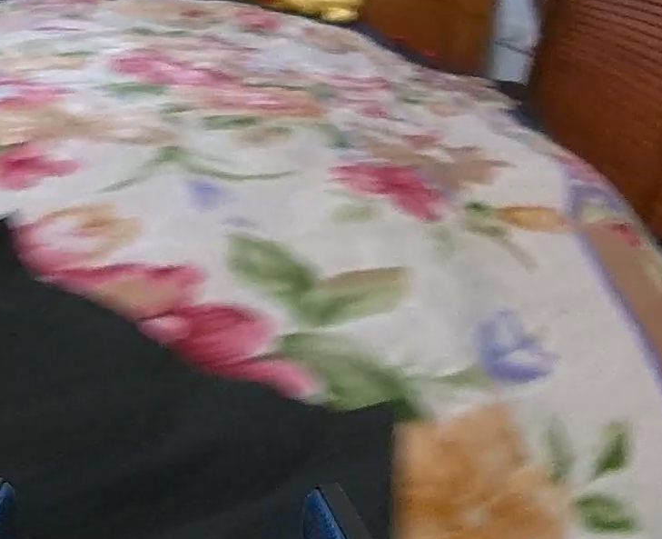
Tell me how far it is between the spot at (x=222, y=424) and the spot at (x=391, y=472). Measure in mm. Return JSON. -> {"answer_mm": 80}
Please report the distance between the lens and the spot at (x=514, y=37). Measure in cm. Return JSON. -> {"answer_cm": 180.6}
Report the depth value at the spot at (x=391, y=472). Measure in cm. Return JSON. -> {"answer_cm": 24.2}
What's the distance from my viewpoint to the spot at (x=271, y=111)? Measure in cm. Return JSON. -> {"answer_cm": 75.1}
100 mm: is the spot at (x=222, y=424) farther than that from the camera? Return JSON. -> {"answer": true}
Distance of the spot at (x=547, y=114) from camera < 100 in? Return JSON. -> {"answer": true}
